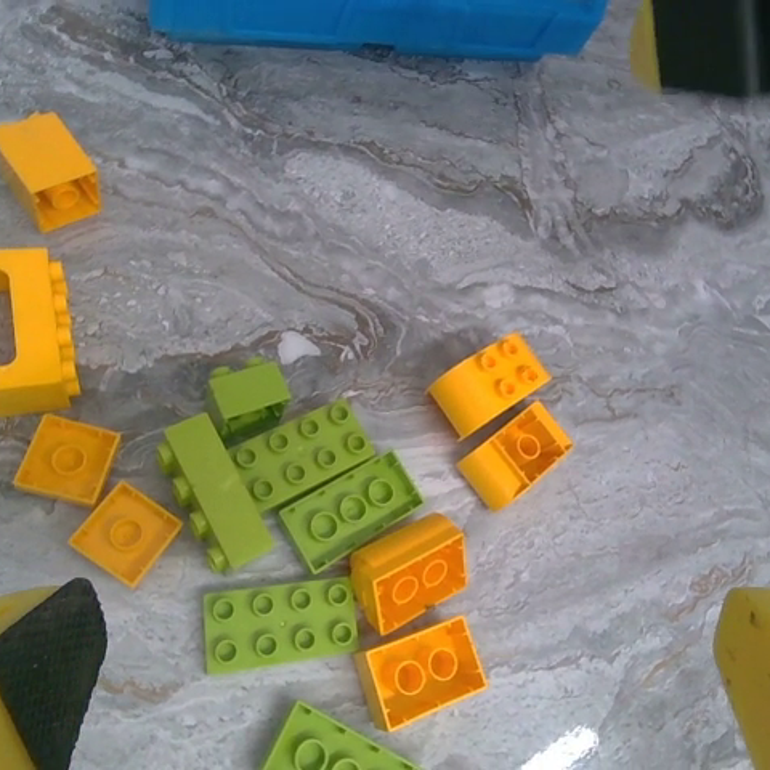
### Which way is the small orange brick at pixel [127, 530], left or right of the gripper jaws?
left

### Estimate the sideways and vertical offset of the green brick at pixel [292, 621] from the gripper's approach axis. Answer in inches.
left by 2, then down by 5

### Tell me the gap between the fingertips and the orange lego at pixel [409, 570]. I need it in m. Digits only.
0.18

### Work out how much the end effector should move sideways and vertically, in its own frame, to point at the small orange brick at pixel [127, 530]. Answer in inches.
left by 4, then down by 4

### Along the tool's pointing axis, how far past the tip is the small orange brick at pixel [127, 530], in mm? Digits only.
138

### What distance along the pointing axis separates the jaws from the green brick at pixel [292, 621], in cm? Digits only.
13

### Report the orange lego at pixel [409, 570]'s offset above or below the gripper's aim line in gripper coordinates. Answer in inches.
down by 5

